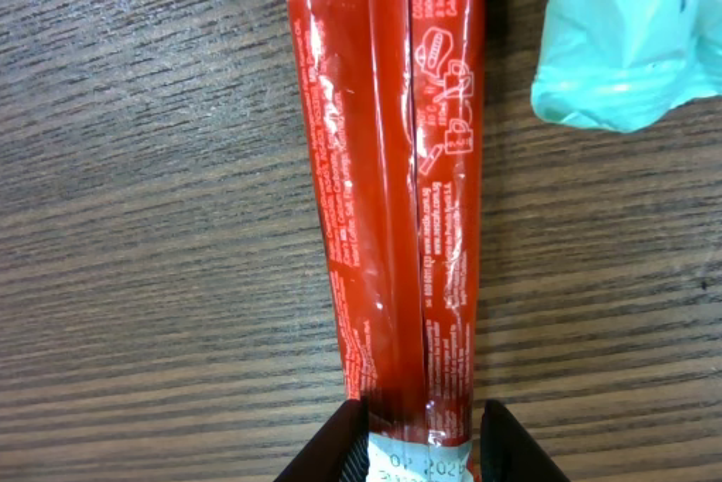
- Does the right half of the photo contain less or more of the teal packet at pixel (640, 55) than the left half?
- More.
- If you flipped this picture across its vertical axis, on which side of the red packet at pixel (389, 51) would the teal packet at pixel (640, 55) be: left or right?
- Left.
